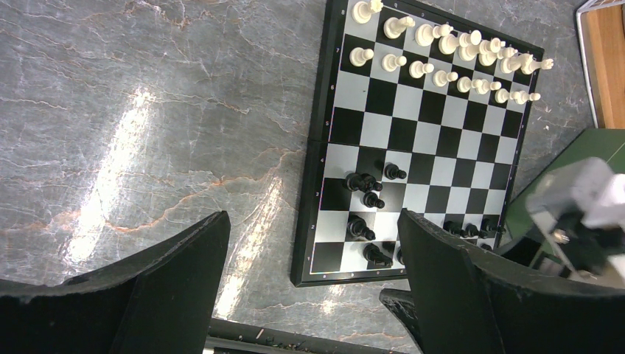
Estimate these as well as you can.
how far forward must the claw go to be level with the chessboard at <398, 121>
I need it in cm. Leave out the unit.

16.3

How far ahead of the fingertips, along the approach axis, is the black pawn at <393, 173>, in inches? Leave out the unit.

4.9

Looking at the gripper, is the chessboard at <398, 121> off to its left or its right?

right

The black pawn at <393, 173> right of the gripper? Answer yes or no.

yes

